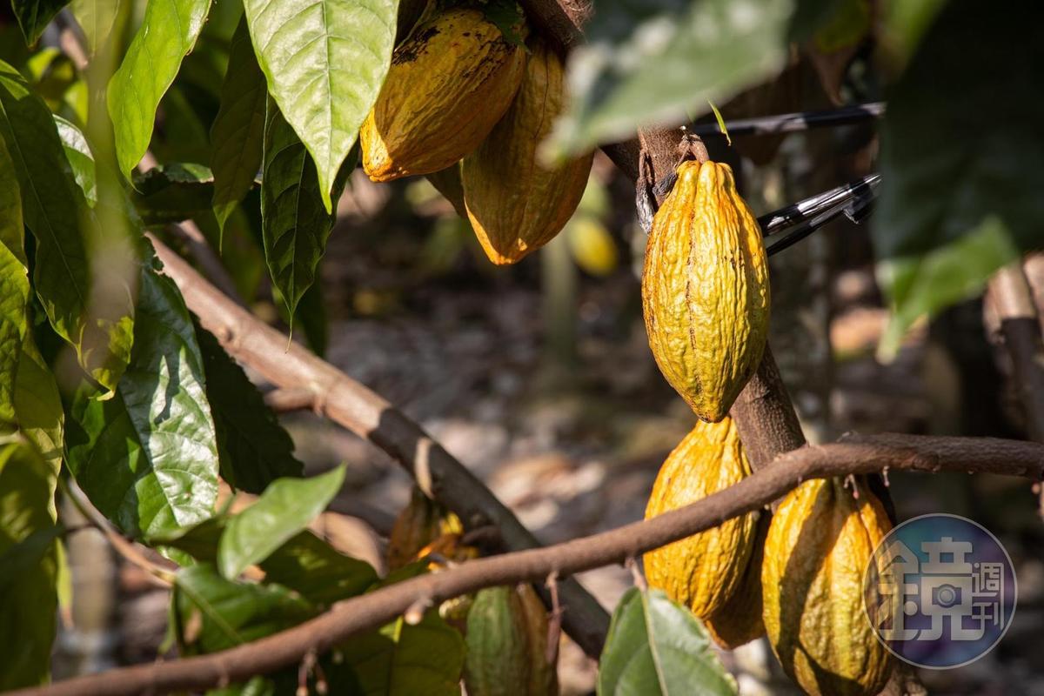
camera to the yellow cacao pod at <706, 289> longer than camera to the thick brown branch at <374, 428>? no
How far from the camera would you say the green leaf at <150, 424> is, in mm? around 1106 mm
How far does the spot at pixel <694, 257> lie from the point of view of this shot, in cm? around 96.6 cm
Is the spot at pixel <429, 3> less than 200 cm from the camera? yes
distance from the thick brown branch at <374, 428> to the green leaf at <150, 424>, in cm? around 32.8 cm
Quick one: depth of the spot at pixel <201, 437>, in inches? around 42.9 in
